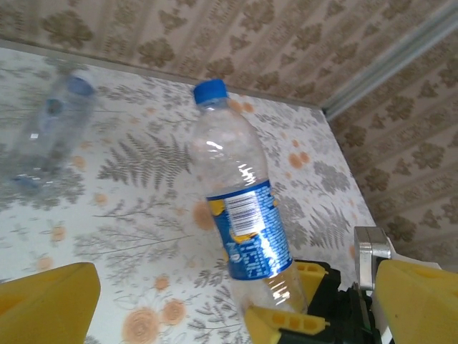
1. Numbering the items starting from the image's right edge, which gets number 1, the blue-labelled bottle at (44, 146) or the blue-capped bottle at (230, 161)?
the blue-capped bottle
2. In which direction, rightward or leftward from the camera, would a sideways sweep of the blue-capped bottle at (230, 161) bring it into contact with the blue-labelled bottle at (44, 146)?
leftward
